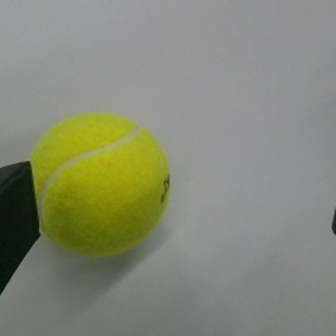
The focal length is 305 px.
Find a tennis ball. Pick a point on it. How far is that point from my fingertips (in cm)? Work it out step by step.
Where the fingertips would meet: pixel (179, 173), depth: about 11.2 cm
Tennis ball: pixel (98, 184), depth: about 11.4 cm
Forward = object depth - fingertip depth = 11.4 - 11.2 = 0.2 cm
Right of the fingertips: about -3.0 cm
Down from the fingertips: about 0.4 cm
Distance = sqrt(forward^2 + right^2 + down^2) = sqrt(0.2^2 + (-3.0)^2 + 0.4^2) = 3.0 cm
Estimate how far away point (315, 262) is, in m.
0.195
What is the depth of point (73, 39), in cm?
22.4
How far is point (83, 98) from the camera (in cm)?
20.5
